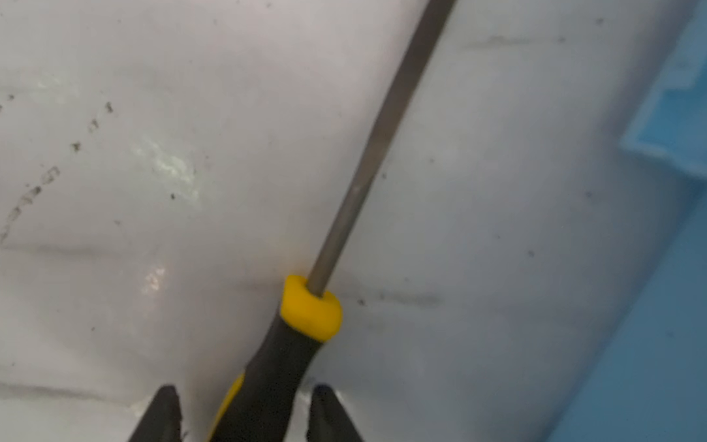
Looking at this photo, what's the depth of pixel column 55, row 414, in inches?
Roughly 4.0 inches
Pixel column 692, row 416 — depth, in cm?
Roughly 9.2 centimetres
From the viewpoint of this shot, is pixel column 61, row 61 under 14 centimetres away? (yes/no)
Yes
